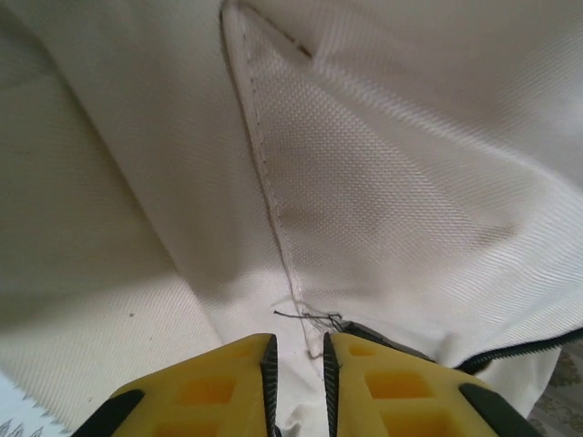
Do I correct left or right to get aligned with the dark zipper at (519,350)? Should be right.
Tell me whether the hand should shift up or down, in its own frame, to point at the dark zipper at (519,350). It's down.
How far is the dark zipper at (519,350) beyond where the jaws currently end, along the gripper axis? 0.035 m ahead.
